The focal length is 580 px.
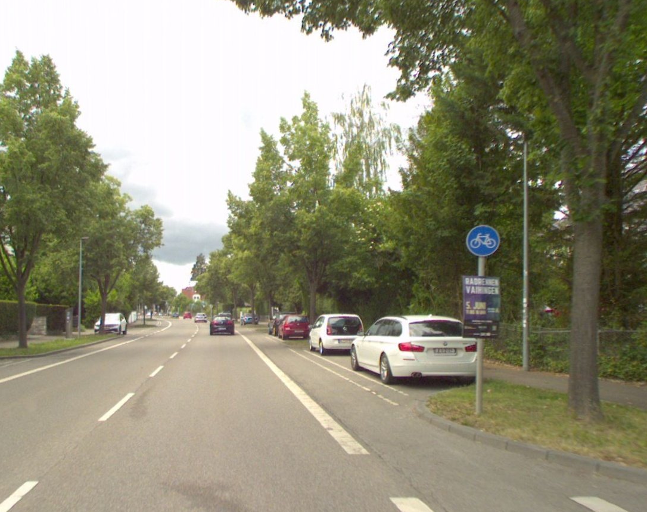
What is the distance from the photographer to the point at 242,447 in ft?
21.2

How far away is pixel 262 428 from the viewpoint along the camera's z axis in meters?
7.50

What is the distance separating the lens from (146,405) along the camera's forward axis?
356 inches

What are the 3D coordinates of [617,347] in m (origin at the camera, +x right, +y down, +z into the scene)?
(6.61, 2.17, 14.95)

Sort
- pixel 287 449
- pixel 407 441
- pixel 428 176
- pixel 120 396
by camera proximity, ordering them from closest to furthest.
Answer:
pixel 287 449, pixel 407 441, pixel 120 396, pixel 428 176

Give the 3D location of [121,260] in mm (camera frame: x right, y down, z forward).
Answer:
(-12476, 217, 33749)

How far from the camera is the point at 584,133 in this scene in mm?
7562

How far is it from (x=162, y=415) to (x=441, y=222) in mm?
11876

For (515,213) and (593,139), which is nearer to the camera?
(593,139)

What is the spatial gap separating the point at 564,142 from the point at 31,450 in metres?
7.32

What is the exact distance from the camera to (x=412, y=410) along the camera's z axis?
9.01 m

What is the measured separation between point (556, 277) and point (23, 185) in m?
16.4

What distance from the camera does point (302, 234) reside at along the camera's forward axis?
88.3 feet

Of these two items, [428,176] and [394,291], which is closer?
[428,176]

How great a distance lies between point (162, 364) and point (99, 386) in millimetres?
5270

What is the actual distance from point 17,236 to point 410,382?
1493 cm

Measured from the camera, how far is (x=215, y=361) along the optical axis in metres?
17.9

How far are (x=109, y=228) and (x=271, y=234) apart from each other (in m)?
13.5

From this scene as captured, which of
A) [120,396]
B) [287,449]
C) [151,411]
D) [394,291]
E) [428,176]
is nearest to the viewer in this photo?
[287,449]

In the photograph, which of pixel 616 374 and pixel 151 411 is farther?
pixel 616 374

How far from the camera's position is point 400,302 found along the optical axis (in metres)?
25.8

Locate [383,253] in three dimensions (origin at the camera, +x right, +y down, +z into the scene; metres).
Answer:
(2.28, -0.05, 25.80)

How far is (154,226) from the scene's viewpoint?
123 ft
